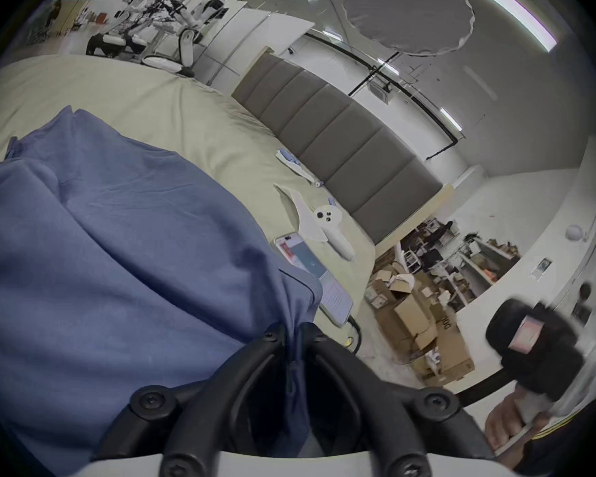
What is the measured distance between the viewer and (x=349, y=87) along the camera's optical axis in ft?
17.484

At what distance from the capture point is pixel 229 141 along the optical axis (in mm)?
386

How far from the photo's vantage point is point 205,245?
0.141 m

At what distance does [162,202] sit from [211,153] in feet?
0.651

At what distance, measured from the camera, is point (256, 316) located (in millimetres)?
121

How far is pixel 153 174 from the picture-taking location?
15.3cm

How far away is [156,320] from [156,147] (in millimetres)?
213

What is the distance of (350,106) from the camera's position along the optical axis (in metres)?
0.631

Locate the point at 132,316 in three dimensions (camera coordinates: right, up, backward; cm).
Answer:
(-9.5, -4.4, -7.8)

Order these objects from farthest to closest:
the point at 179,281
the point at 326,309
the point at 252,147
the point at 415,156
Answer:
the point at 415,156
the point at 252,147
the point at 326,309
the point at 179,281

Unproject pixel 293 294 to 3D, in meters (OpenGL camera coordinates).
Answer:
(-0.003, -0.039, -0.130)

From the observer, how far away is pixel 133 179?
134 mm

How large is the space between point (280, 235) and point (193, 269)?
166mm

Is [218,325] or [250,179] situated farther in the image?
[250,179]

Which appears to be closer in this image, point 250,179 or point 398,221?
point 250,179

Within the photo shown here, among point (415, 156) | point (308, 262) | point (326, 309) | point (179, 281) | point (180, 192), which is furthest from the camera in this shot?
point (415, 156)

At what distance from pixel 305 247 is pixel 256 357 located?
22.8 centimetres

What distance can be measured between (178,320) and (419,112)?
7455 millimetres

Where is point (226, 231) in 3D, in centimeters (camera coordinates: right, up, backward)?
(-6.1, 0.6, -15.8)

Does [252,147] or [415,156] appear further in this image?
[415,156]

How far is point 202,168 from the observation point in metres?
0.248

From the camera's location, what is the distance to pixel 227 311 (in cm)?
11.5

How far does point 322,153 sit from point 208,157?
536mm
